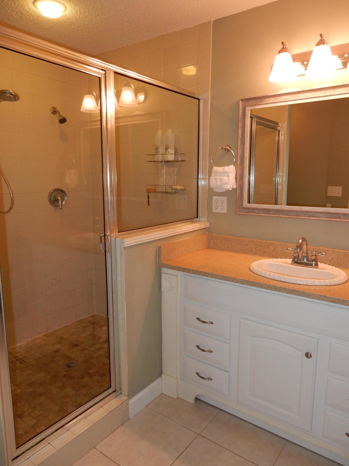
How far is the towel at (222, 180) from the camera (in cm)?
232.2
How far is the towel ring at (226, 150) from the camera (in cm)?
231.5
